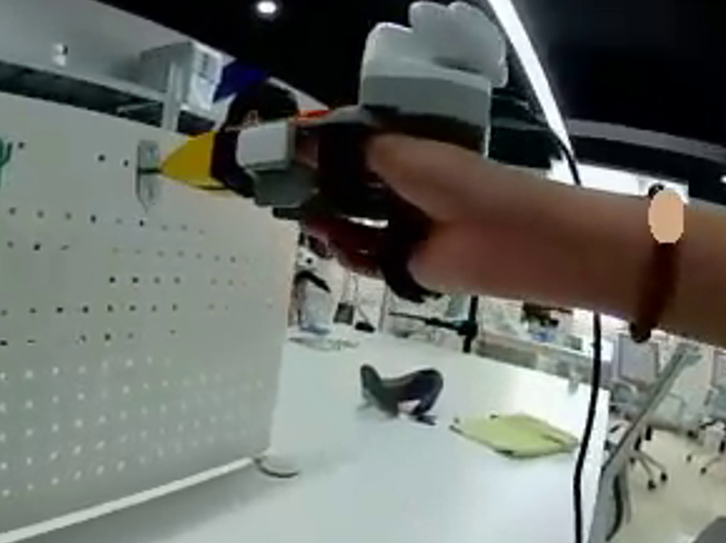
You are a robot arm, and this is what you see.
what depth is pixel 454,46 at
roughly 248 millimetres
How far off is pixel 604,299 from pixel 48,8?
roughly 3329 millimetres
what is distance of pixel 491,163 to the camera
roughly 226 millimetres
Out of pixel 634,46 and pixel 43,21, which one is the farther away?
pixel 634,46
